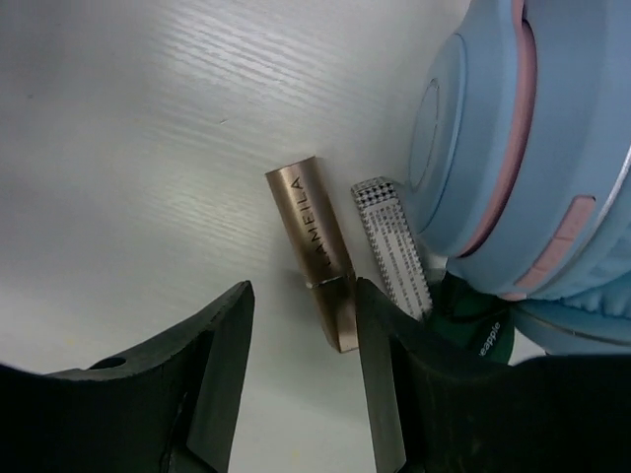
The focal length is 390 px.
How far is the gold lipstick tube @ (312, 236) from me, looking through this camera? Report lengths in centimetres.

15.4 centimetres

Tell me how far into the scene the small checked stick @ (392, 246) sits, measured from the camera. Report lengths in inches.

6.4 inches

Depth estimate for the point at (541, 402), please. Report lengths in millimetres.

33 millimetres

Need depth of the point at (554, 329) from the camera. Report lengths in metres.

0.115 metres

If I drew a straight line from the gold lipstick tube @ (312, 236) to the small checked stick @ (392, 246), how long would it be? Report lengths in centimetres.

3.5 centimetres

